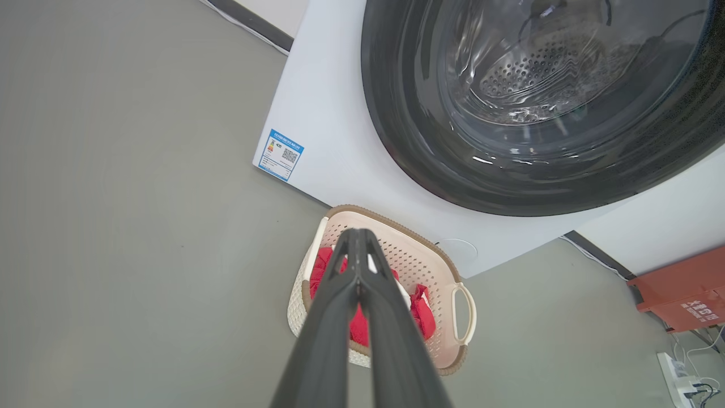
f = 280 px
**Question:** Find the depth of the basket at (430, 266). Measure in centimetres. Reply in plain English.
**Answer:** 58.9 cm, roughly.

**Question:** In this picture, how far from the camera is the spot at (298, 253)? Measure in centimetres. Reply in plain English.
**Answer:** 54.5 cm or so.

**Question:** Can you tell how far the spot at (536, 158) is from the camera? Measure in centimetres. Reply in plain English.
**Answer:** Close to 45.9 cm.

**Question:** How far is it from the spot at (541, 218) over to the basket at (430, 266)? Measure in centimetres. Reply in plain English.
**Answer:** 23.5 cm or so.

**Question:** The spot at (284, 324) and the spot at (523, 217): distance? Measure in centimetres. Reply in plain English.
**Answer:** Roughly 48.8 cm in a straight line.

**Question:** Need the camera-distance difference: the spot at (541, 218) minus the spot at (284, 324). Measure in centimetres. Reply in plain English.
**Answer:** About 9.2 cm further away.

